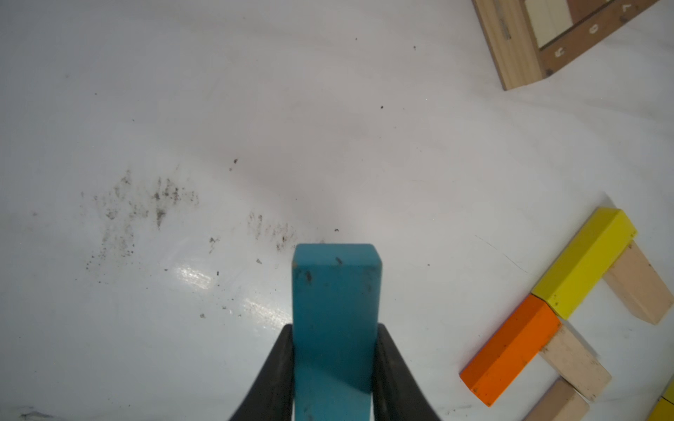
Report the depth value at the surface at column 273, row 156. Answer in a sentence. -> The distance between the lens and the surface at column 273, row 156 is 15 centimetres.
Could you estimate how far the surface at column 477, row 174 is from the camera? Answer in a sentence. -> The distance from the camera to the surface at column 477, row 174 is 17 centimetres.
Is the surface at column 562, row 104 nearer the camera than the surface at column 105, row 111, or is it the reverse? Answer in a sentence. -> Of the surface at column 562, row 104 and the surface at column 105, row 111, the one in front from the camera's view is the surface at column 105, row 111.
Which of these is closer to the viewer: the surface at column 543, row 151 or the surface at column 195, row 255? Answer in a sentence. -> In the depth comparison of the surface at column 543, row 151 and the surface at column 195, row 255, the closer one is the surface at column 195, row 255.
